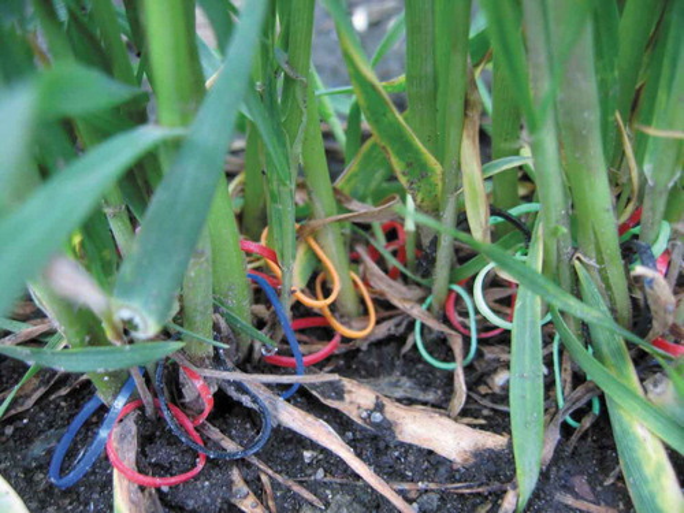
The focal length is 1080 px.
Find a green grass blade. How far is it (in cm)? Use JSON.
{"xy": [536, 282], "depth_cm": 21.0}
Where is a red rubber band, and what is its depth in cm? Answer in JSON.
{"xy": [152, 479], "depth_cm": 23.1}
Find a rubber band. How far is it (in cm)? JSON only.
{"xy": [285, 330], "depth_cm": 25.6}
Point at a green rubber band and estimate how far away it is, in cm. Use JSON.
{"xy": [560, 385], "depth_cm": 24.7}
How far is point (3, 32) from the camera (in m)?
0.20
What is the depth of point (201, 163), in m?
0.18
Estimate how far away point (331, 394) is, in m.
0.26
